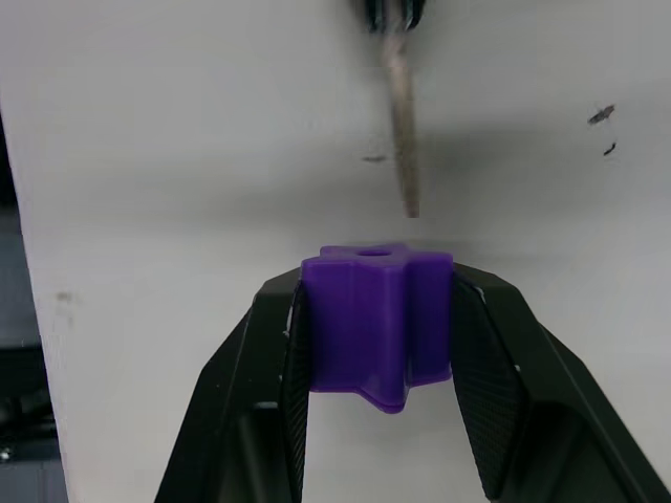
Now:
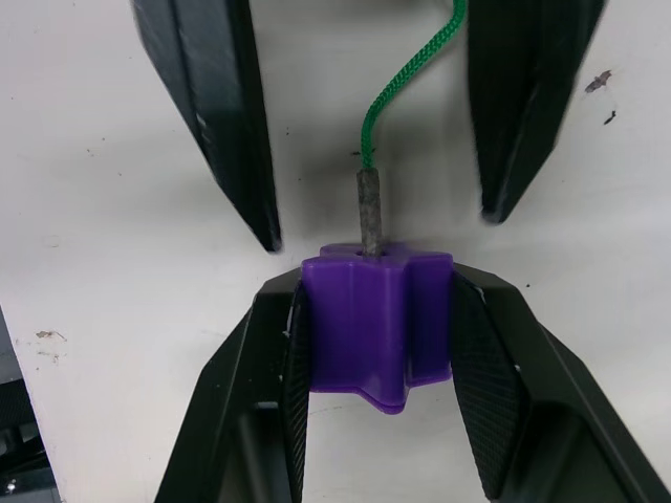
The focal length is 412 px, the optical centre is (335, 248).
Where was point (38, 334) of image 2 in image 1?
[58, 296]
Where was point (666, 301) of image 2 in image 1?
[649, 327]
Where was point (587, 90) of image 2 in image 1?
[591, 121]
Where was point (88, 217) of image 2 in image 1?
[117, 193]
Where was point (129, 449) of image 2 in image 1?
[129, 413]
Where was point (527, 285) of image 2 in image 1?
hidden
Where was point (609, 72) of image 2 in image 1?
[613, 107]
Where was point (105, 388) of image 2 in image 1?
[113, 353]
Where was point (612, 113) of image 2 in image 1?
[612, 145]
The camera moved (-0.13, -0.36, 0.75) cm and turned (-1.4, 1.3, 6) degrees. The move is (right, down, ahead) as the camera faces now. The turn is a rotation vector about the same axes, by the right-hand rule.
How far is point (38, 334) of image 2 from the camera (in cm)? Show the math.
Same point in image 1: (58, 296)
Lens distortion: small
Corrected for the turn = (58, 296) rotated by (1.4, -1.3, -6) degrees = (51, 316)
Parallax in y = 316 − 334 = -18 px
Pixels from centre = 316 − 248 = 68 px
Depth = (focal length × move down − pixels from centre × move ahead) / parallax = (412 × (-0.36) − 68 × 0.75) / (-18) = (-148.32 − 51) / (-18) = -199.32 / (-18) = 11.1 cm
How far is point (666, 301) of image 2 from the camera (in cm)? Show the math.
Same point in image 1: (649, 327)
Lens distortion: small
Corrected for the turn = (649, 327) rotated by (1.4, -1.3, -6) degrees = (639, 283)
Parallax in x = 639 − 666 = -27 px
Pixels from centre = 639 − 335 = 304 px
Depth = (focal length × move right − pixels from centre × move ahead) / parallax = (412 × (-0.13) − 304 × 0.75) / (-27) = (-53.56 − 228) / (-27) = -281.56 / (-27) = 10.4 cm
